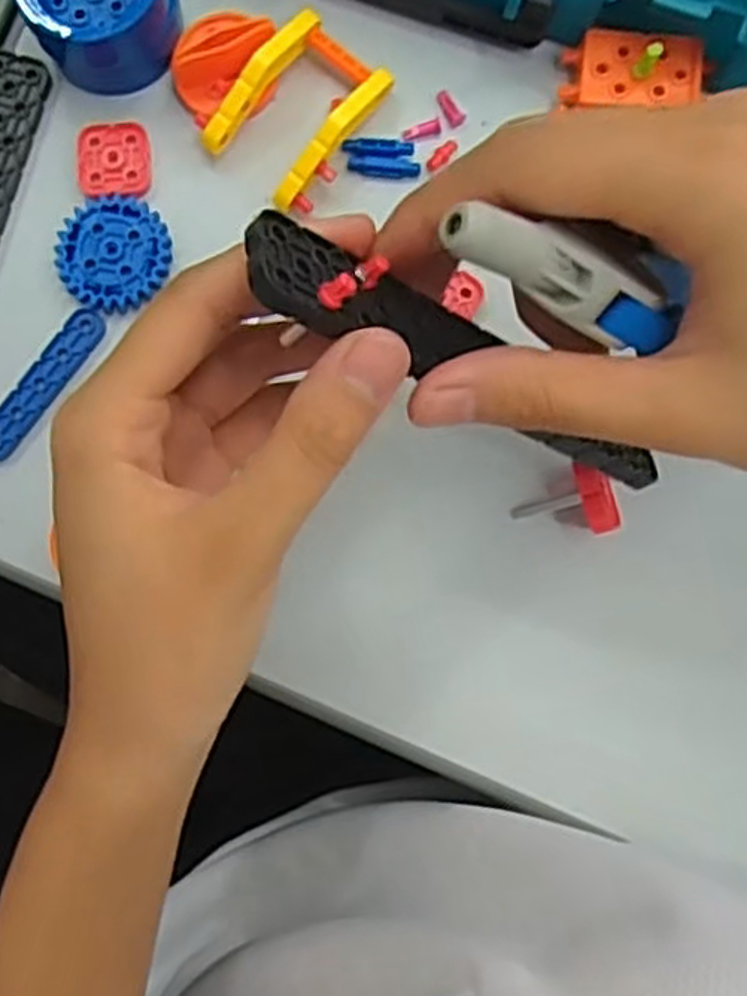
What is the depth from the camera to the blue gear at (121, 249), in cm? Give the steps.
Edge pixels: (54, 256), (173, 256)
Physical span across the line of sight ≈ 4.1 cm
Span in pixels = 173 − 54 = 119 px
Focal length ≈ 960 px
Distance = focal length × physical span / span in pixels = 960 × 4.1 / 119 = 33.1 cm
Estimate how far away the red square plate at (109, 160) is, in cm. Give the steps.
Edge pixels: (114, 122), (114, 196)
Physical span across the line of sight ≈ 2.6 cm
Span in pixels = 196 − 122 = 74 px
Distance = focal length × physical span / span in pixels = 960 × 2.6 / 74 = 33.7 cm
